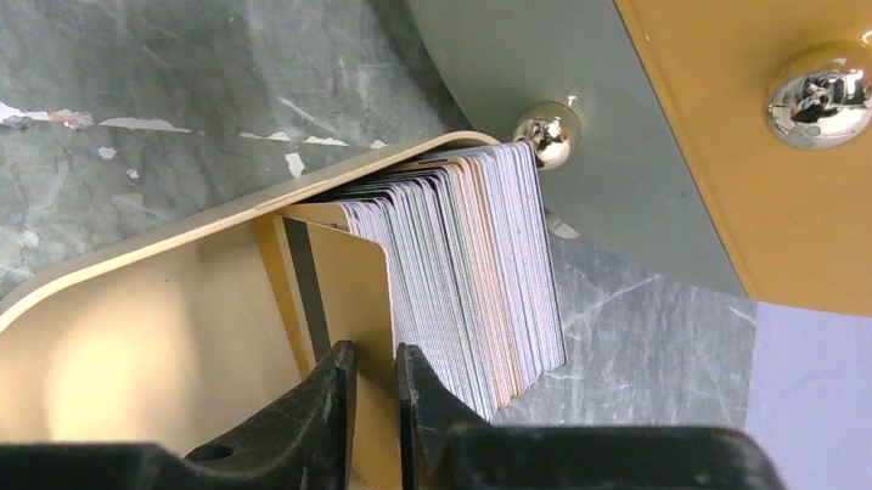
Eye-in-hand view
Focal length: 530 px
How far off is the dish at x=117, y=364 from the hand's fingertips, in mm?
Roughly 78 millimeters.
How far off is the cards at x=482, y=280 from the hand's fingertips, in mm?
Roughly 42 millimeters.
